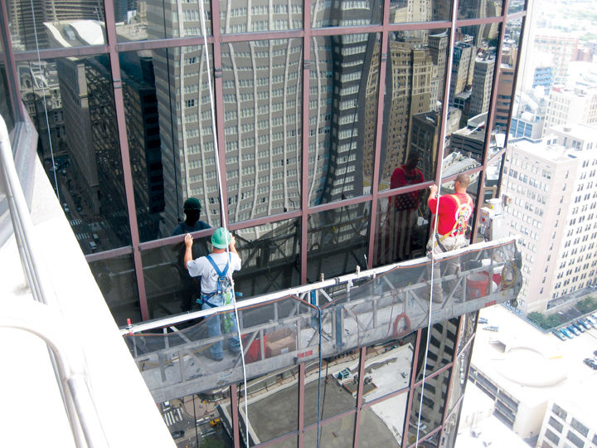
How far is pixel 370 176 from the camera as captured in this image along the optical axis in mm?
8625

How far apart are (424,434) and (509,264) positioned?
4.93 meters

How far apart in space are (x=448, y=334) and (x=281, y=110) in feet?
21.2

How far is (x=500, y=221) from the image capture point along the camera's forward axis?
952 cm

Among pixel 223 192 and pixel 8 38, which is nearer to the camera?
pixel 8 38

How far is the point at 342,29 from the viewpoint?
749 cm

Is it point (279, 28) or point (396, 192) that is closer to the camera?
point (279, 28)

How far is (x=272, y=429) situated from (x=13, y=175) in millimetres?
7830

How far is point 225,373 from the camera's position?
7.35m

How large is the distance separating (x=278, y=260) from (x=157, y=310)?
1963 mm

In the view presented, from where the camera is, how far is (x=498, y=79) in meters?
9.86

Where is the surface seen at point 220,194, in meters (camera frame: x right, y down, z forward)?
(-0.98, -0.37, 6.75)

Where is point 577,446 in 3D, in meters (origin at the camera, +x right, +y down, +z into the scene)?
(31.02, 24.75, 59.56)

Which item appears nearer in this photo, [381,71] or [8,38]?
[8,38]

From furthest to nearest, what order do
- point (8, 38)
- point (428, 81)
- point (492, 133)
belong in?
1. point (492, 133)
2. point (428, 81)
3. point (8, 38)

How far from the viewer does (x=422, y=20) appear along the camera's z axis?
27.0 feet

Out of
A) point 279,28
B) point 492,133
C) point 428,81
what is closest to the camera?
point 279,28

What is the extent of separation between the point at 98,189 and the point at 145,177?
0.60 metres

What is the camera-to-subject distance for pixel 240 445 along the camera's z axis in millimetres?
8984

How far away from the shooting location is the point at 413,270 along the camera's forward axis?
848 cm

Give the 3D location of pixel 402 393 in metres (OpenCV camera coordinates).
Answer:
(2.08, 3.39, 10.71)

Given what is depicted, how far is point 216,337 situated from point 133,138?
2763 mm

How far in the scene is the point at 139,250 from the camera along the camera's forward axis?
7.12 m
